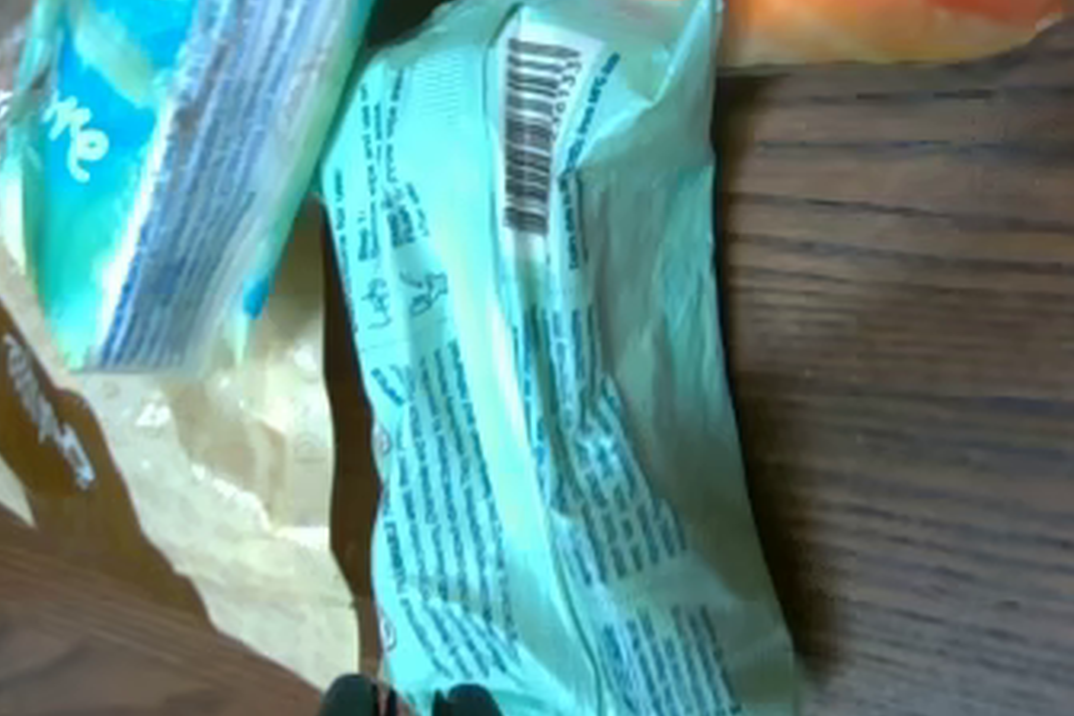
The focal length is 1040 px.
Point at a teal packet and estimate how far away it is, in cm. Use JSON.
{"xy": [522, 167], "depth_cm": 12.9}
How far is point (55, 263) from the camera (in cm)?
14.3
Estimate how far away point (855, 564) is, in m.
0.16
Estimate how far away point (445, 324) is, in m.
0.14
